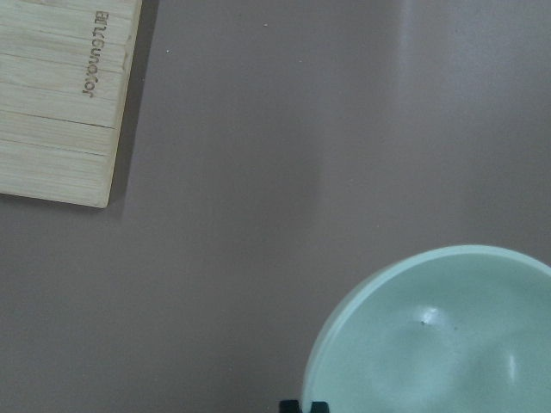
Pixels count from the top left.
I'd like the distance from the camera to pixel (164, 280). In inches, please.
13.1 inches
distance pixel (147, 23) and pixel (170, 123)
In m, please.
0.087 meters
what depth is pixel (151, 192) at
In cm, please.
33.3 centimeters
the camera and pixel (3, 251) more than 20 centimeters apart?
Yes
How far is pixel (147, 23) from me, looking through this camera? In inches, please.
13.2 inches
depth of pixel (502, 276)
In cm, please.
18.8 centimeters
